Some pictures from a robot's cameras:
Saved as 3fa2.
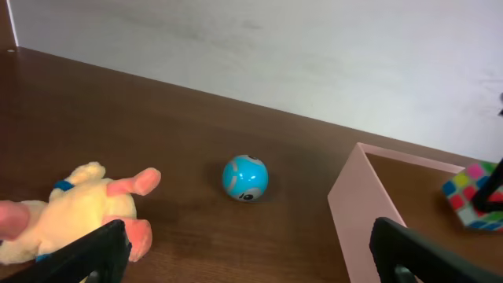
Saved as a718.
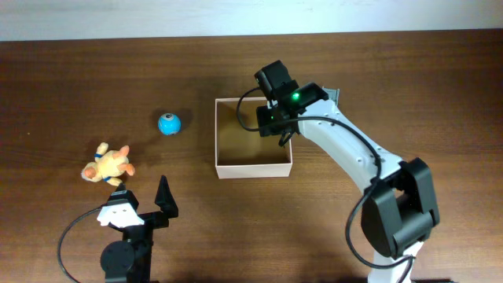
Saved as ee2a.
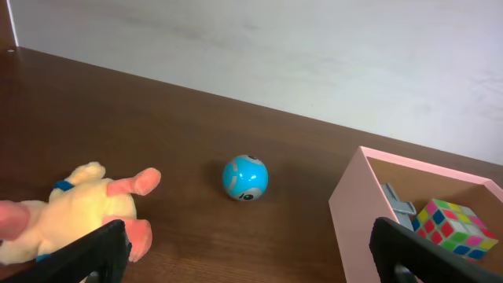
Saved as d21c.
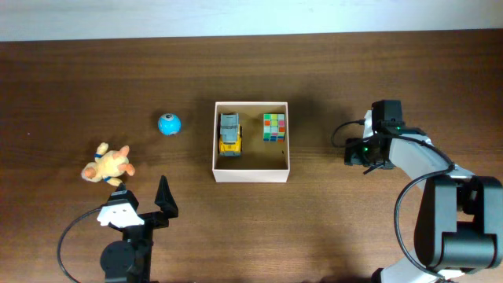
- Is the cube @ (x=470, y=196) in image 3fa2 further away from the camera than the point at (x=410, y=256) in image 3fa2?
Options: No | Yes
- Yes
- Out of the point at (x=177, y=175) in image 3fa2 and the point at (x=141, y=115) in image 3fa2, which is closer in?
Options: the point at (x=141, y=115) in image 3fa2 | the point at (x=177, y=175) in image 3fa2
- the point at (x=177, y=175) in image 3fa2
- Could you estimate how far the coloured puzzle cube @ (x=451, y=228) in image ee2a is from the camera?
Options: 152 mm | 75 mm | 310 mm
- 310 mm
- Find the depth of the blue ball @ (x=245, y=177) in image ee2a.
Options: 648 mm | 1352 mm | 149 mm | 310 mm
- 310 mm
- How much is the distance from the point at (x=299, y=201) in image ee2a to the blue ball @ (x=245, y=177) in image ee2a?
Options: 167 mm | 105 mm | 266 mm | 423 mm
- 105 mm
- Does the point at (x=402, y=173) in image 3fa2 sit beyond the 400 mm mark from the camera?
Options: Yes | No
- No
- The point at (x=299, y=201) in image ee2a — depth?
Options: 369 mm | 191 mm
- 369 mm
